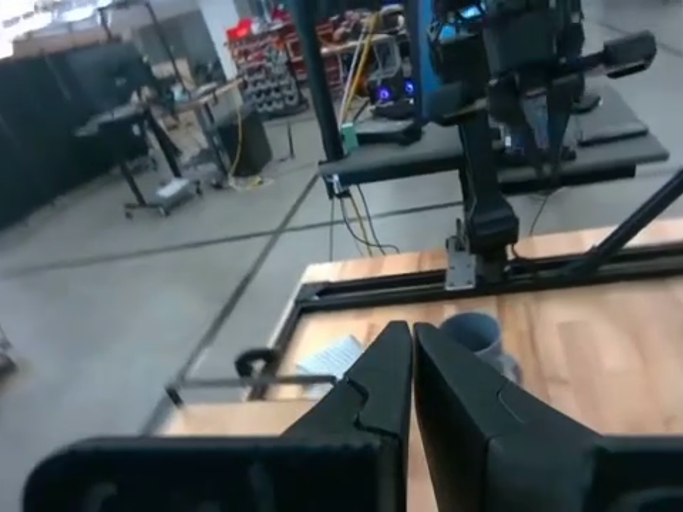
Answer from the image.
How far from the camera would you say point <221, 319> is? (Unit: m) Approximately 2.44m.
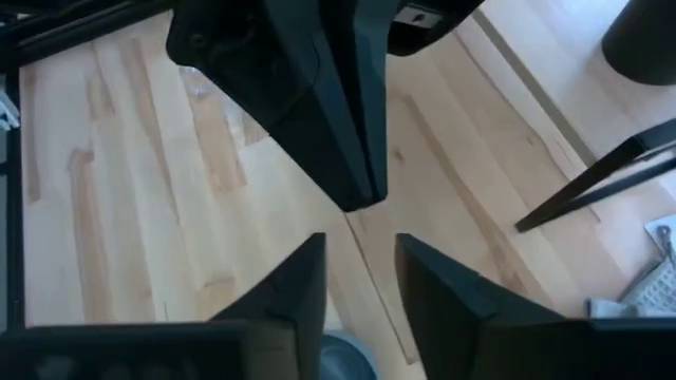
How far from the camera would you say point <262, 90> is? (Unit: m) Approximately 0.10m.
